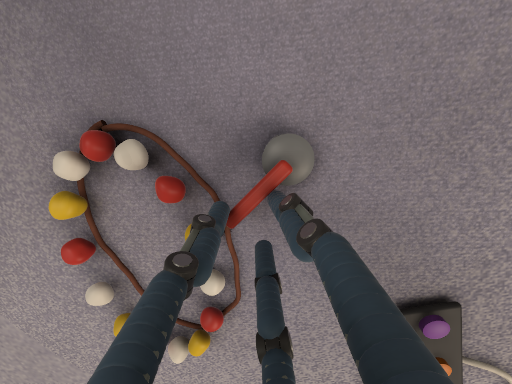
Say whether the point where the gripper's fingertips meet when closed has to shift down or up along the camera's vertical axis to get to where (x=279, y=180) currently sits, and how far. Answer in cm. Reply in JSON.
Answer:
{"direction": "up", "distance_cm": 3.5}

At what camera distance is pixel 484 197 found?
0.616 ft

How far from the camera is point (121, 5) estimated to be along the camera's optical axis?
0.164 metres

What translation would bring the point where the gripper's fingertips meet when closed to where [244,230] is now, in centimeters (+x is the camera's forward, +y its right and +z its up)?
(5.5, -1.2, -1.4)

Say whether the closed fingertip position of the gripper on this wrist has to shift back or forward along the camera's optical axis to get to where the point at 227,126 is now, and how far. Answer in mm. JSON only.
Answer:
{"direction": "forward", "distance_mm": 22}

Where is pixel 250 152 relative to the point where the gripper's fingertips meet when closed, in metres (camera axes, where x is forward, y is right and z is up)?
(0.028, -0.005, 0.063)

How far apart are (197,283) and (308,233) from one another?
2.22 inches

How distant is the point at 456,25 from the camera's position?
0.151 m

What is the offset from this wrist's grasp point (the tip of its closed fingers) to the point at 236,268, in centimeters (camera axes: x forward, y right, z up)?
(6.4, -2.1, -5.8)

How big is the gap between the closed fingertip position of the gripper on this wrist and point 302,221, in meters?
0.065

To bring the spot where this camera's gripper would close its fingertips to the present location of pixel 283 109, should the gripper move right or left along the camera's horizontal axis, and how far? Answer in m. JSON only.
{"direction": "right", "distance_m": 0.024}

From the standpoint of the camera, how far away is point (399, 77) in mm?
164

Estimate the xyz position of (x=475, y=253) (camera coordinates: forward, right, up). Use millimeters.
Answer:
(206, 218, -61)

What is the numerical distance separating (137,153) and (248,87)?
110mm

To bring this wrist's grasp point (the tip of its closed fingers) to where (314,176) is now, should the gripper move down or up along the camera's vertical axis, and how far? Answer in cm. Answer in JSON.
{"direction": "up", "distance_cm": 4.1}

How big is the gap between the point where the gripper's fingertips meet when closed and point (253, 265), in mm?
88

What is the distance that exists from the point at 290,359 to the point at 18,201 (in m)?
0.320

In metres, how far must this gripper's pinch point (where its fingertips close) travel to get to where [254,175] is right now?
0.055

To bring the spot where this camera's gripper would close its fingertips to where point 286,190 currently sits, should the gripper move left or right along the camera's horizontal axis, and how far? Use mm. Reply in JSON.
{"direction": "right", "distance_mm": 30}

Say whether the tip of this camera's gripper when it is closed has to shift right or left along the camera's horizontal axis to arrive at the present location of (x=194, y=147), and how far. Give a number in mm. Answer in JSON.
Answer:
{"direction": "left", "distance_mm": 58}
